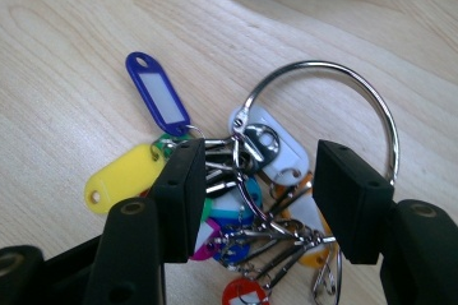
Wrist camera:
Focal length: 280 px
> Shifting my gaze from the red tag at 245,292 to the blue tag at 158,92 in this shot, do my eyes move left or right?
left
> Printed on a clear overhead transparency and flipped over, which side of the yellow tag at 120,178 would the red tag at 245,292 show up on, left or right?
left
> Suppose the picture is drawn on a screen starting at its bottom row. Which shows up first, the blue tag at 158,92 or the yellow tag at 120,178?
the yellow tag
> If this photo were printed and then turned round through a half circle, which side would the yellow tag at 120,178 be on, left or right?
right
